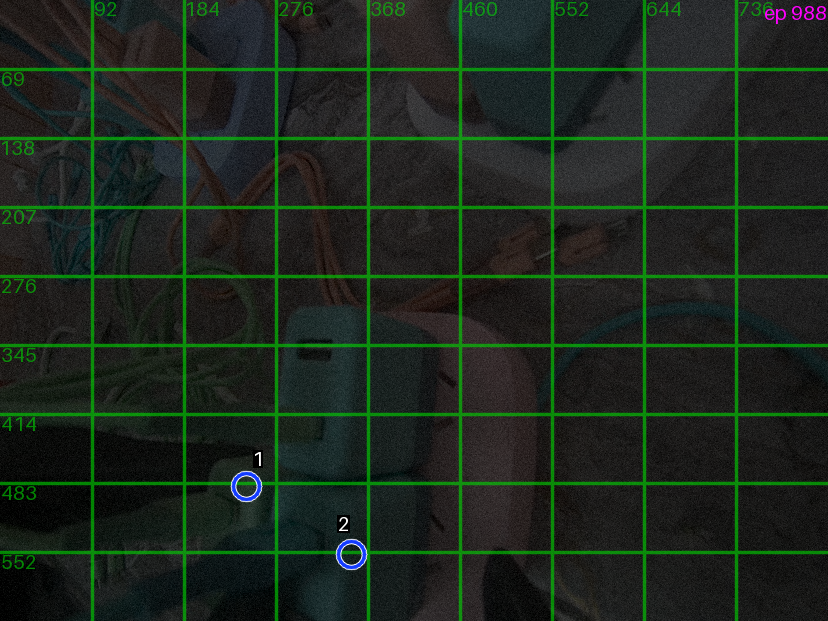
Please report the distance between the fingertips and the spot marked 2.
~0.009 m

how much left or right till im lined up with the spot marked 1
0.032 m left

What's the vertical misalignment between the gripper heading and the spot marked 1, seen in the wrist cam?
0.008 m up

